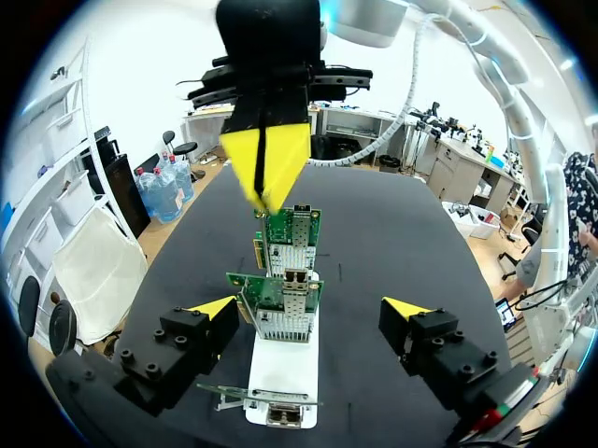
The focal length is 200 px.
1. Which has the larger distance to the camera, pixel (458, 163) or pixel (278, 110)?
pixel (458, 163)
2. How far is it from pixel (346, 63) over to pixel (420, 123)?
4.3 ft
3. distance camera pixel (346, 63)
6.4 ft
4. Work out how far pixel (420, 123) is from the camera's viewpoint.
6.0 ft
